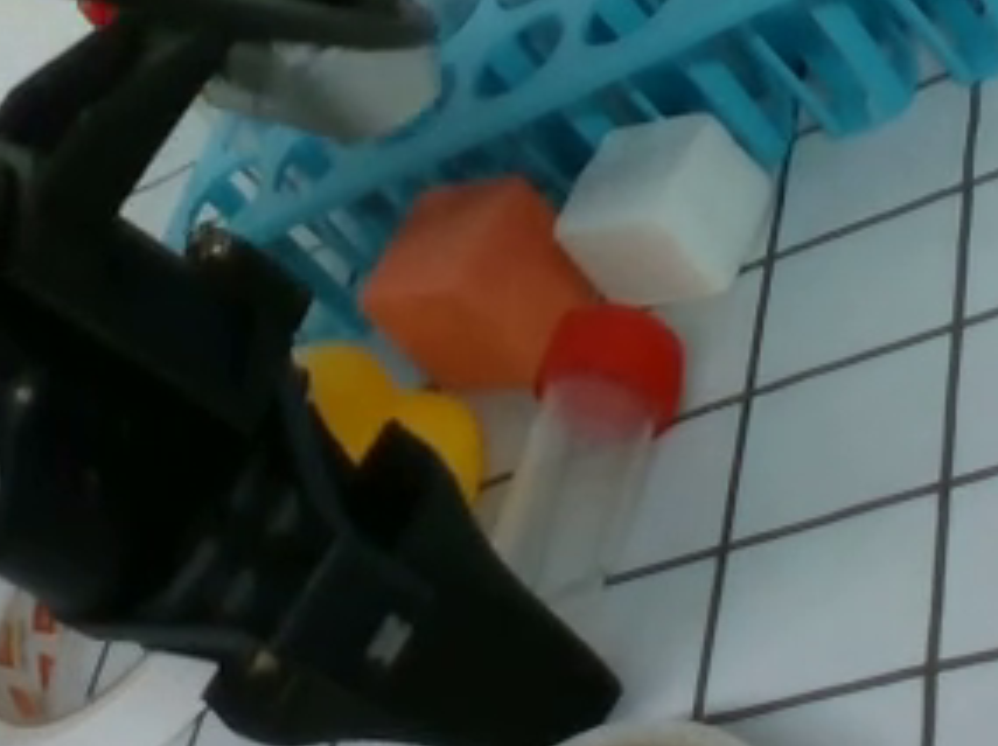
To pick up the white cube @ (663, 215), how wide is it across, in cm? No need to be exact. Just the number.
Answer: 4
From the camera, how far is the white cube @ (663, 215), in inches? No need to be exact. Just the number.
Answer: 17
